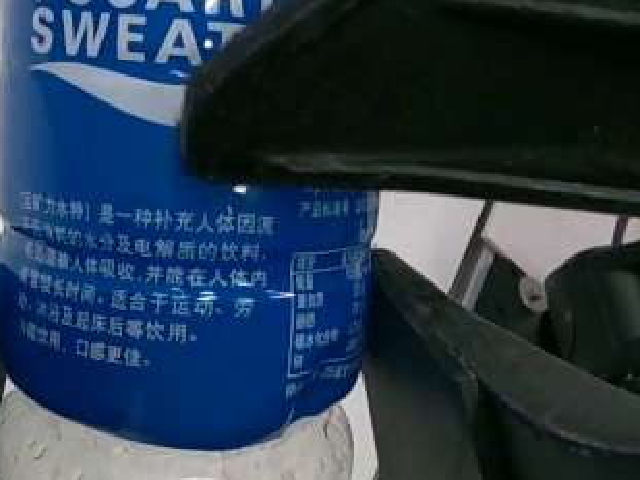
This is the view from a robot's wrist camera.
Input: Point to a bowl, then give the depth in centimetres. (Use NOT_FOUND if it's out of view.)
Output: NOT_FOUND
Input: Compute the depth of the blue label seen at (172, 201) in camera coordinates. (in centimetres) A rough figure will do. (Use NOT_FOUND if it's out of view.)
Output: I'd say 11 cm.
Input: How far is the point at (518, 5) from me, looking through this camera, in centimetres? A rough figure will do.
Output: It's 10 cm away.
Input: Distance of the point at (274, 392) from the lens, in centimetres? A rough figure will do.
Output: Around 12 cm.
